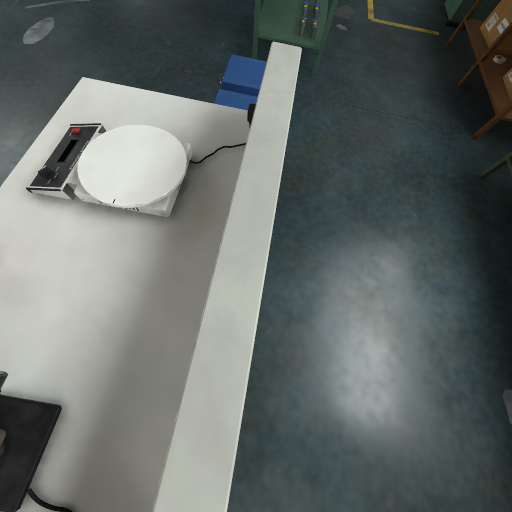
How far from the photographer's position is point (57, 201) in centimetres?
63.6

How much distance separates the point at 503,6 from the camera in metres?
2.322

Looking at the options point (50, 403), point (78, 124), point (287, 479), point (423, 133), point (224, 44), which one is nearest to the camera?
point (50, 403)

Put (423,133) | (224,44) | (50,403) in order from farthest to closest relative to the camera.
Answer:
1. (224,44)
2. (423,133)
3. (50,403)

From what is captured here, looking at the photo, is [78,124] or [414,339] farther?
[414,339]

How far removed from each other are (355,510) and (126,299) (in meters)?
1.576

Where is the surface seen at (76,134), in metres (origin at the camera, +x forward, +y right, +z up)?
(0.684, -0.568, 0.384)

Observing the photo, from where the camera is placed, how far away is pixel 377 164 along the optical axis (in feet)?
6.541

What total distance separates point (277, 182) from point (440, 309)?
176.0cm

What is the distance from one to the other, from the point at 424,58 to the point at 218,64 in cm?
256.5

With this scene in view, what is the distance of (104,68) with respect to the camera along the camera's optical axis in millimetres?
2144

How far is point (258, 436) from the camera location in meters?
1.195

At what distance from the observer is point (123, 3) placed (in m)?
2.573

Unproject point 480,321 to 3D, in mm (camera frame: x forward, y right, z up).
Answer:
(1539, 1597, -466)

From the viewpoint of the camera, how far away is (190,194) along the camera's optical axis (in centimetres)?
68.3

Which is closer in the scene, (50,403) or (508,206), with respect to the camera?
(50,403)

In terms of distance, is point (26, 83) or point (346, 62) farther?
point (346, 62)

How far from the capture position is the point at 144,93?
825mm

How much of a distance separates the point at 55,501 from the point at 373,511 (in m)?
1.491

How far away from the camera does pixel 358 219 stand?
1.760 meters

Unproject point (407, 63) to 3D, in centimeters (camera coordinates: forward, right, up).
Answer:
(262.7, 183.9, 233.7)

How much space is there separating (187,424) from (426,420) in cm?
167.0

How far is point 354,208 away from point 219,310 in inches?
69.17
